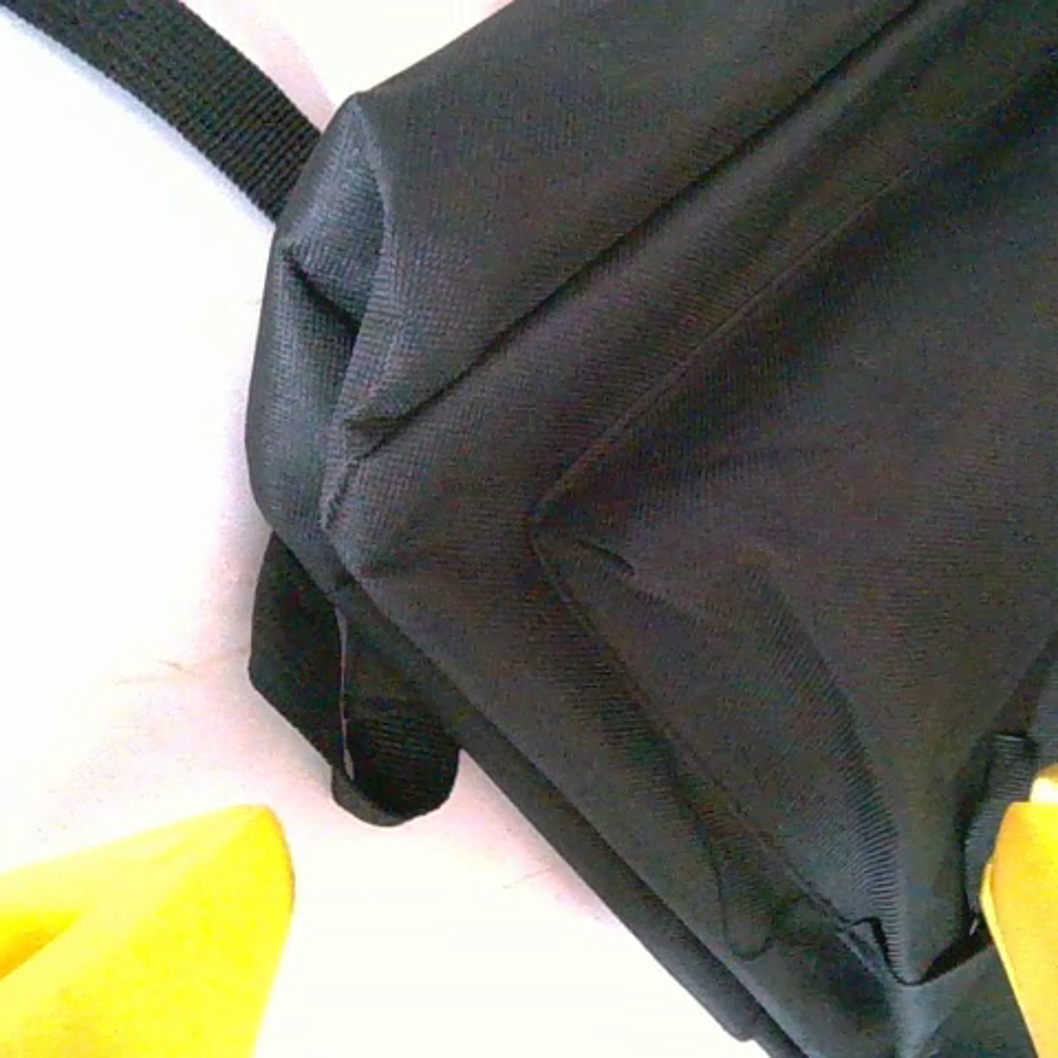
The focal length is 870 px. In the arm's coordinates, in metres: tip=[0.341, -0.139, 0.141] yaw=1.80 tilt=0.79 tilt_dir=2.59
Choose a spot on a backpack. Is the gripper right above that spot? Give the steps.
Backpack: pixel (790, 441)
Going straight down, the gripper lands at: (363, 726)
Error right in the picture ≈ 0.063 m
Error up in the picture ≈ 0.055 m
Picture right, in the arm's axes = (cos(yaw), sin(yaw)) = (cos(1.80), sin(1.80)) = (-0.227, 0.974)
Picture up, in the arm's axes = (-sin(yaw), cos(yaw)) = (-0.974, -0.227)
Move = error right · picture right + error up · picture up = 0.063 · (-0.227, 0.974) + 0.055 · (-0.974, -0.227) = (-0.068, 0.049) m
Goal = tip + move = (0.341, -0.139) + (-0.068, 0.049) = (0.273, -0.090) m
Distance to move = √((-0.068)² + 0.049²) = 0.084 m
Lined up (within 0.02 m)? 0.084 ≥ 0.02, so no
